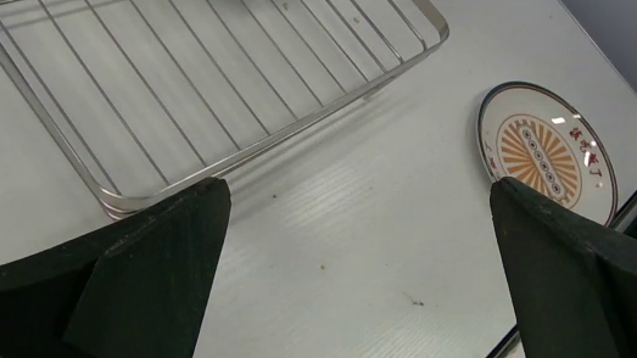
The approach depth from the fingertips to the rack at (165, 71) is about two hundred six millimetres.
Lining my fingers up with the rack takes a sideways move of one hundred seventy-two millimetres to the left.
